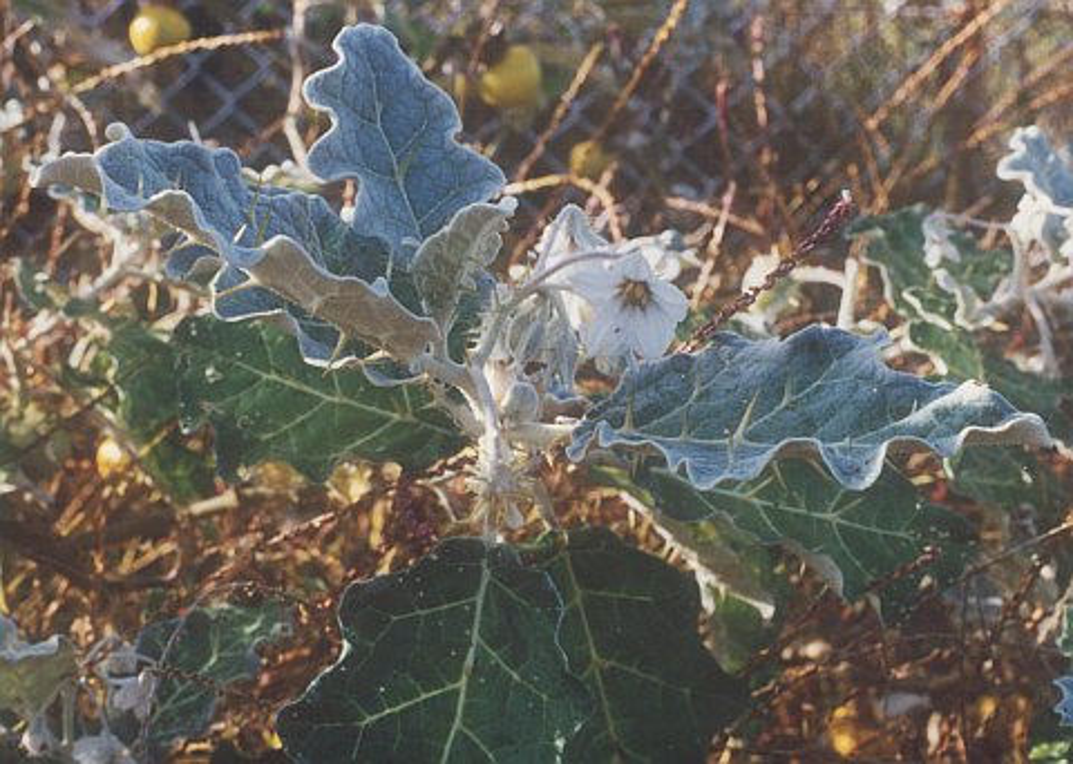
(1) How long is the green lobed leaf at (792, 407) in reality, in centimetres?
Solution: Approximately 13.9 cm.
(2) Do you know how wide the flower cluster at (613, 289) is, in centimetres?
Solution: Approximately 5.3 cm.
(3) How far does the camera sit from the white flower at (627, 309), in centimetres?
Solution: Approximately 68.1 cm.
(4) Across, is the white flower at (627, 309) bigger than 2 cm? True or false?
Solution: True.
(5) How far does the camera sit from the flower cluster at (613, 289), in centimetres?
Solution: Approximately 67.5 cm.
